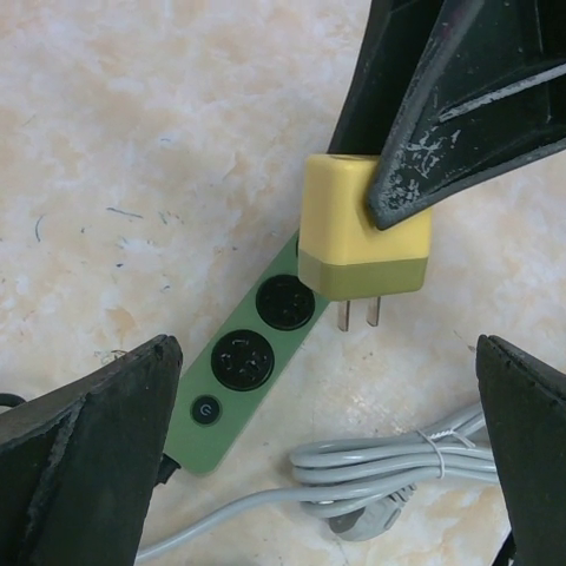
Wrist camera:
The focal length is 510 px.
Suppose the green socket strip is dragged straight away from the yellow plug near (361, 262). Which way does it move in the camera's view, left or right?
left
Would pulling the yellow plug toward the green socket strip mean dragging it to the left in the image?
yes
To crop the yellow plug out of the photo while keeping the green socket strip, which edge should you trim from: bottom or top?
top
